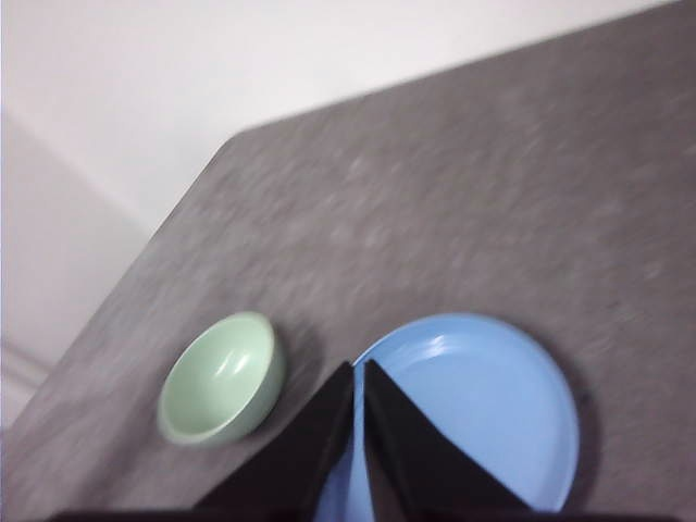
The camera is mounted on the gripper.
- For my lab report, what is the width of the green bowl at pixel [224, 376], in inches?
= 5.3
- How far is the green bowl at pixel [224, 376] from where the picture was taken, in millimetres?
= 539
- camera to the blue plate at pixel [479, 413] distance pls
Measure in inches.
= 14.7
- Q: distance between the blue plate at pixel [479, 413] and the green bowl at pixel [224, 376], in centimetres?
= 29.0
